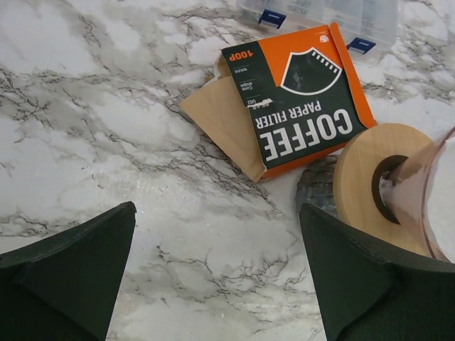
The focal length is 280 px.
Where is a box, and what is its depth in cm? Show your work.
Location: (283, 103)
Endpoints: (203, 130), (354, 71)
Size in the image = √((354 - 203)² + (130 - 71)²) = 162 px
True size ≈ 18.1 cm
Distance = focal length × true size / size in the image = 280 × 18.1 / 162 = 31.3 cm
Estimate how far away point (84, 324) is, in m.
0.097
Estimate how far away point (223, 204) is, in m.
0.315
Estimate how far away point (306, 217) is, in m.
0.140
